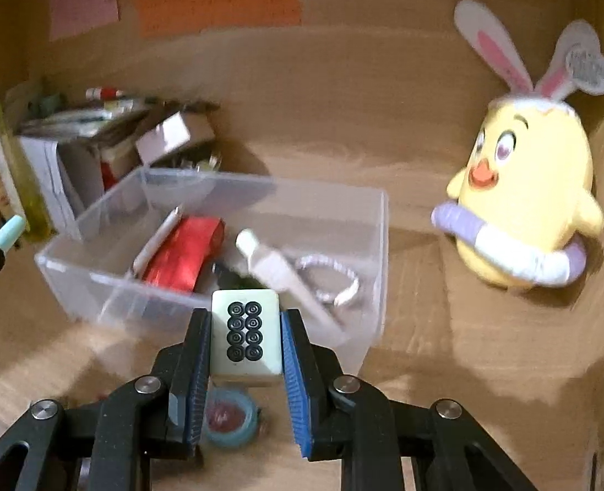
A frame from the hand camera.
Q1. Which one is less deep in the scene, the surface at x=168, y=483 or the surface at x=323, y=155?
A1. surface at x=168, y=483

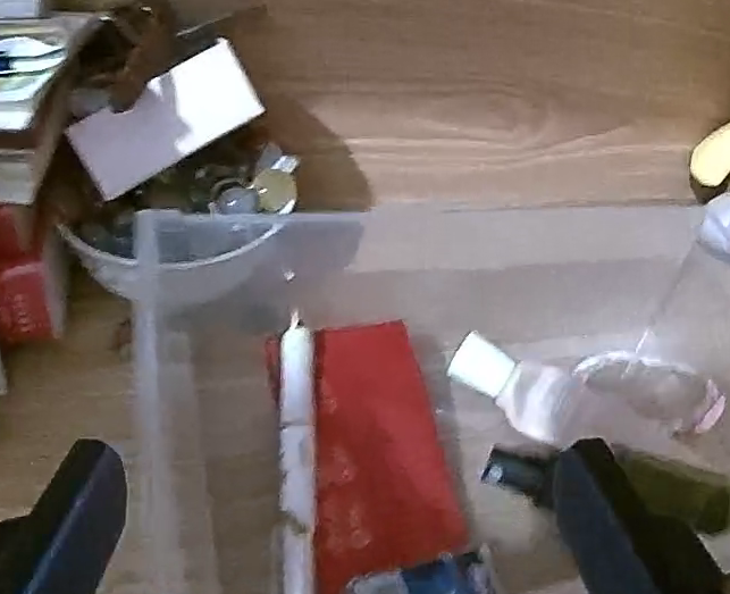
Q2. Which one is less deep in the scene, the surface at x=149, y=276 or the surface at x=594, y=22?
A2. surface at x=149, y=276

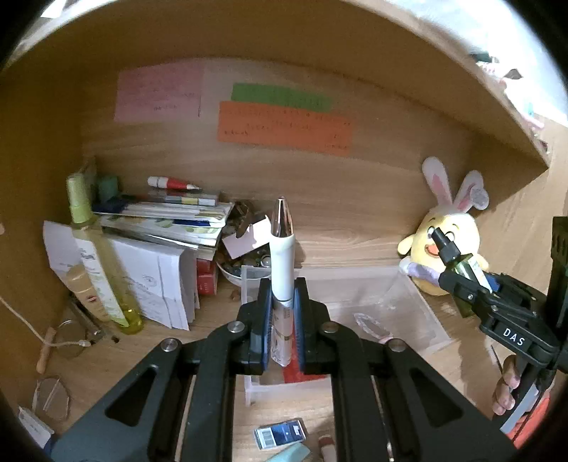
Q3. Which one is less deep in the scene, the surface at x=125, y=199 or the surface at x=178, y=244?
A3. surface at x=178, y=244

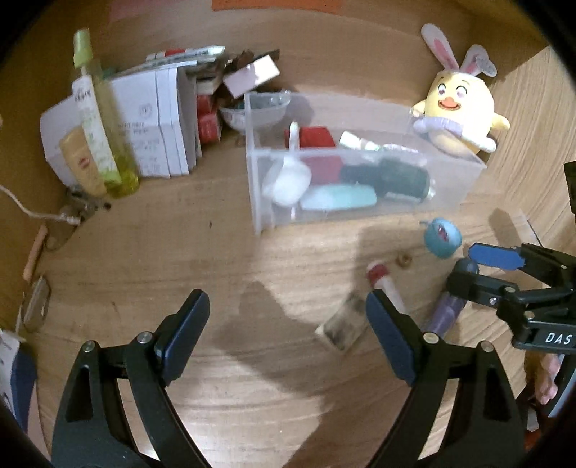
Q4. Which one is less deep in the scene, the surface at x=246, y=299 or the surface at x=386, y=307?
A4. surface at x=386, y=307

